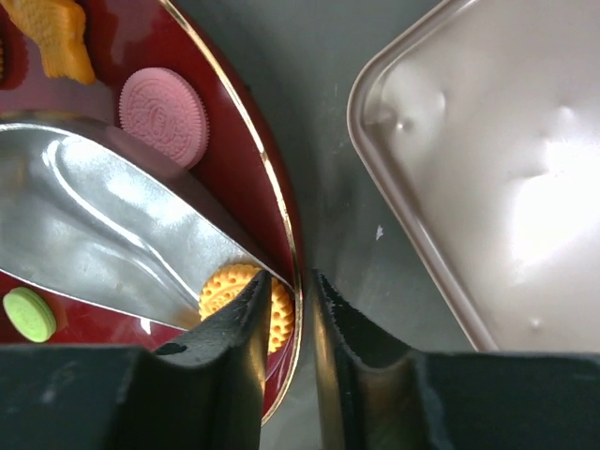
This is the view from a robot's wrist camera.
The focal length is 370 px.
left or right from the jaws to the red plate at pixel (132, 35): left
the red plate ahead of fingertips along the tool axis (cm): 8.2
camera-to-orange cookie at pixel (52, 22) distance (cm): 15.5
